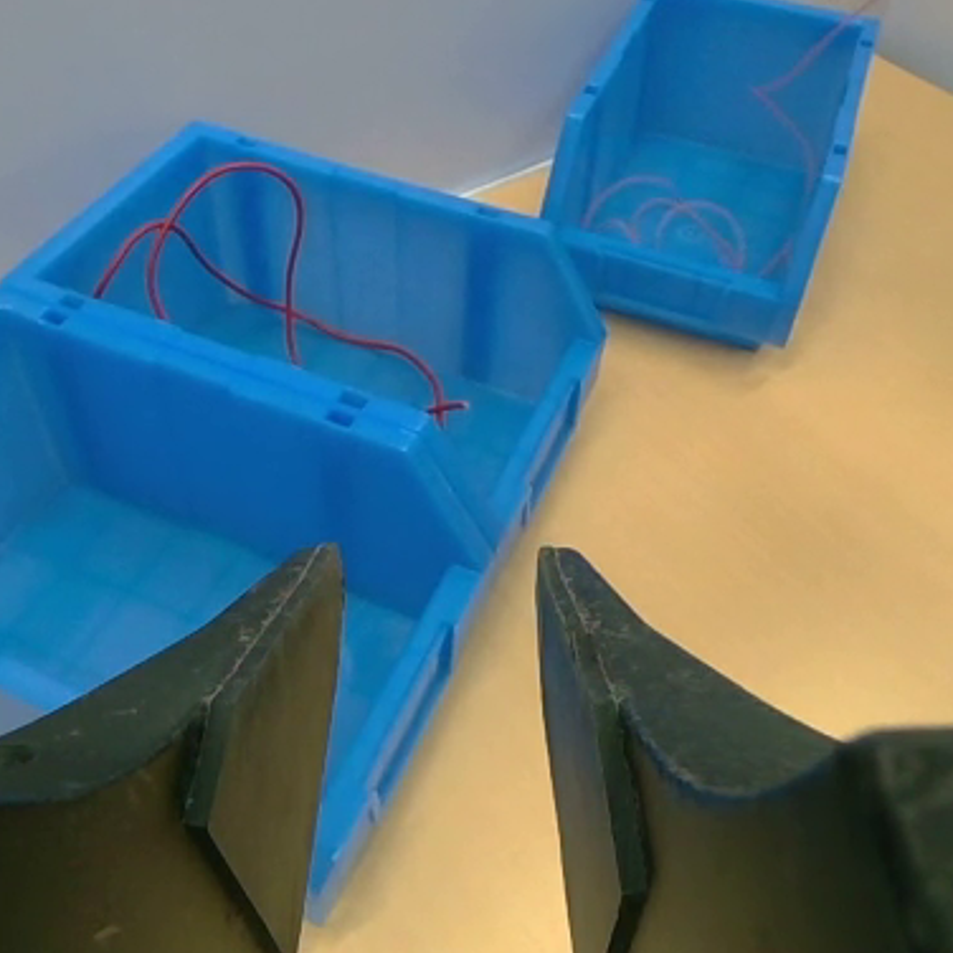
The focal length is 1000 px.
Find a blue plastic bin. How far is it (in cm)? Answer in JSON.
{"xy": [675, 122], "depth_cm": 71.0}
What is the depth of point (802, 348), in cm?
59.1
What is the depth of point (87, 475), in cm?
48.2
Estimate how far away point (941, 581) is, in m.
0.481
